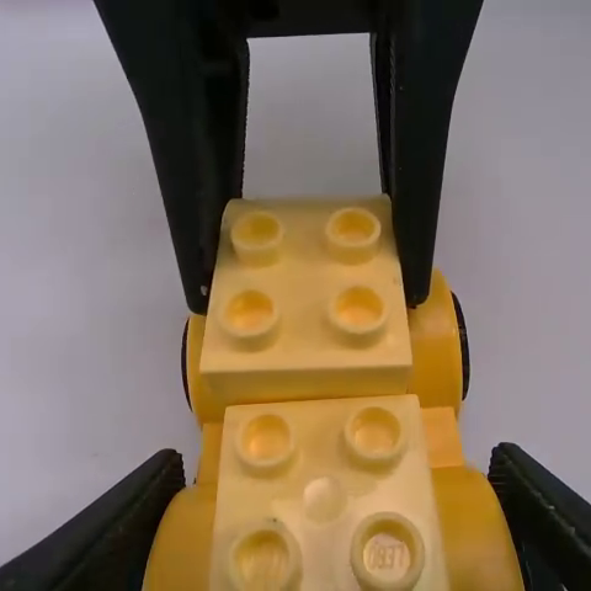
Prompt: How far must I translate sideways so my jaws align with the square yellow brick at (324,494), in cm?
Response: Left 0.2 cm.

